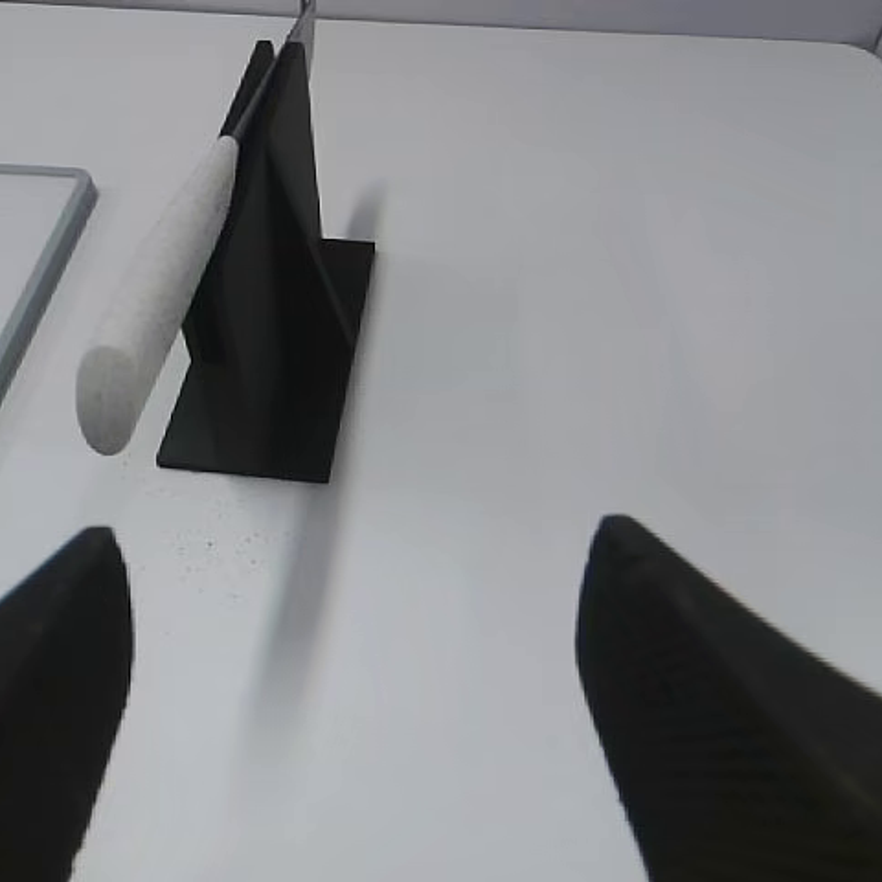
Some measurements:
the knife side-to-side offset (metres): 0.057 to the left
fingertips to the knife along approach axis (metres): 0.154
